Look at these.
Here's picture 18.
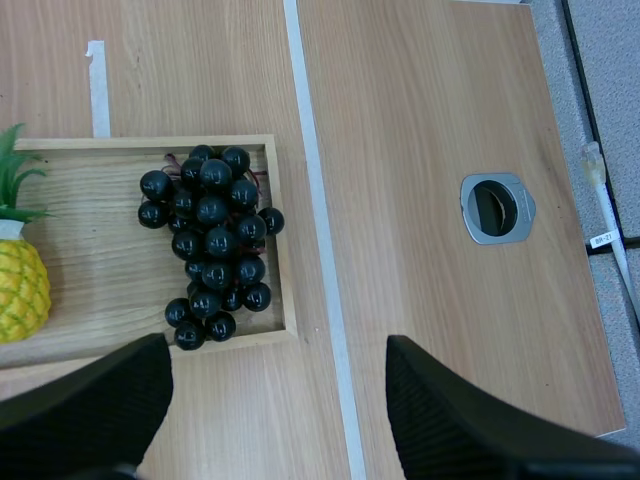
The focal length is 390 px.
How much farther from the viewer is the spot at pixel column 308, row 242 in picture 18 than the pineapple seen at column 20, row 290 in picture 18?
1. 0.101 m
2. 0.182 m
1. 0.101 m
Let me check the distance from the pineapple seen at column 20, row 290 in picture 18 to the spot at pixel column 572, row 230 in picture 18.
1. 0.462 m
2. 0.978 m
1. 0.462 m
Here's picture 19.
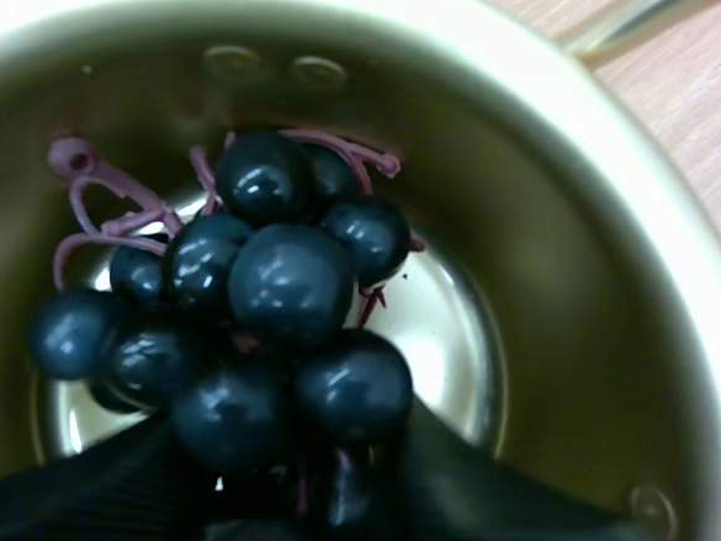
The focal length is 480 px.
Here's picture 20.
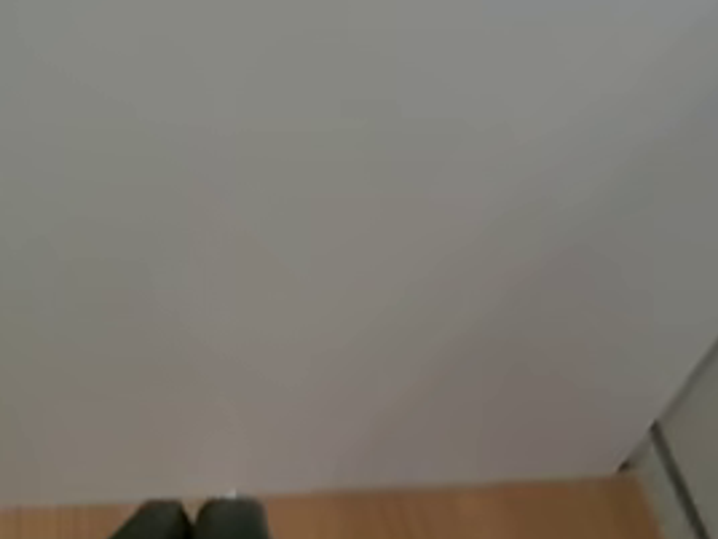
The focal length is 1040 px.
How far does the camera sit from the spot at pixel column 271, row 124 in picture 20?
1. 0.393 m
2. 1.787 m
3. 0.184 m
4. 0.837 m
1. 0.393 m
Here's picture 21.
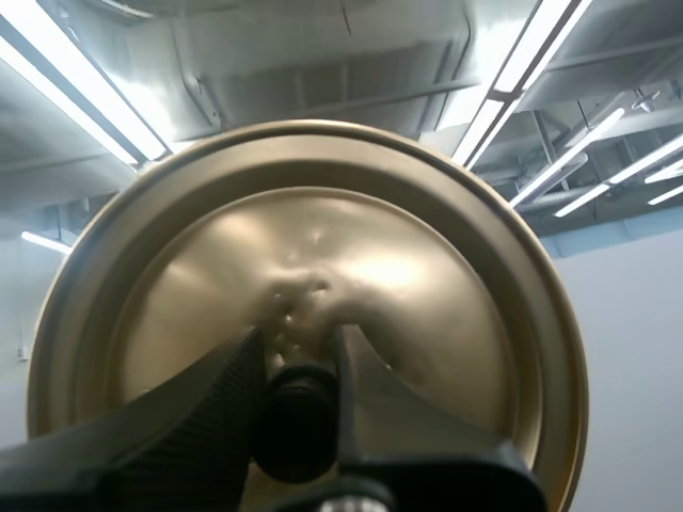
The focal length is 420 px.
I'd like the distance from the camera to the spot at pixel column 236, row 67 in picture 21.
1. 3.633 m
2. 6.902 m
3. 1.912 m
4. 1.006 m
3. 1.912 m
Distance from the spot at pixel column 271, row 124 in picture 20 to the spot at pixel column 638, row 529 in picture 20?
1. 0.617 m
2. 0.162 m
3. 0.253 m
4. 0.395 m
4. 0.395 m
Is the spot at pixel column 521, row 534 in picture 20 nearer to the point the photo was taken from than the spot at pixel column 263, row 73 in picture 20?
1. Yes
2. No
2. No
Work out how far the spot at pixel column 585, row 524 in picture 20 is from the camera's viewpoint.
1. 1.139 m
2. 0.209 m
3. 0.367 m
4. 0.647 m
4. 0.647 m
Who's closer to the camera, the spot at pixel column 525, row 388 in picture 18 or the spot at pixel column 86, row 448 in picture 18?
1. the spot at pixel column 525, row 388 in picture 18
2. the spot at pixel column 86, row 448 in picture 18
2. the spot at pixel column 86, row 448 in picture 18
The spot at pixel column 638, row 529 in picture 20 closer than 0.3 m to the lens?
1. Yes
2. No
2. No
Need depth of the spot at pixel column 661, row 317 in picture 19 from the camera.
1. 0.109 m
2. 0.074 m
2. 0.074 m
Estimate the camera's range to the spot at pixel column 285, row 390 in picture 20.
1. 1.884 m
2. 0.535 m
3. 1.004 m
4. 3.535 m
2. 0.535 m
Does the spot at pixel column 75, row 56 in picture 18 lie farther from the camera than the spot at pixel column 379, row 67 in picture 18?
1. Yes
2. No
2. No
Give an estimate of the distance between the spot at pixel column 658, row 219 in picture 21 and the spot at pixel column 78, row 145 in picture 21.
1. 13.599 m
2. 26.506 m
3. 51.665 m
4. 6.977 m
4. 6.977 m
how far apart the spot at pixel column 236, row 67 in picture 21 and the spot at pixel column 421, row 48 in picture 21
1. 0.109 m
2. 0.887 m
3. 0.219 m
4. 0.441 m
2. 0.887 m
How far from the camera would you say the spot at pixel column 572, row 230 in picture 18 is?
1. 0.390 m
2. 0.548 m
1. 0.390 m
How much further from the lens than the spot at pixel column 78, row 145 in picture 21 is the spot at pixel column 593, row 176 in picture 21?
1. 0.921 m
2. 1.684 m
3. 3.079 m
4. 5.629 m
3. 3.079 m
